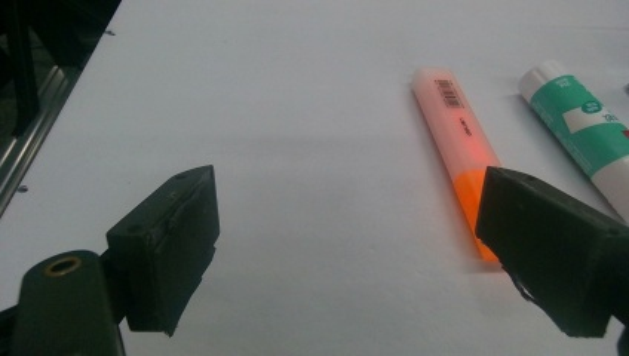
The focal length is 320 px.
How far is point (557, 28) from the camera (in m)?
0.26
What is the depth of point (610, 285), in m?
0.06
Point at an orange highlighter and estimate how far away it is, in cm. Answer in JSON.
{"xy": [466, 152], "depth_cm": 15.6}
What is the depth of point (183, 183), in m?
0.08
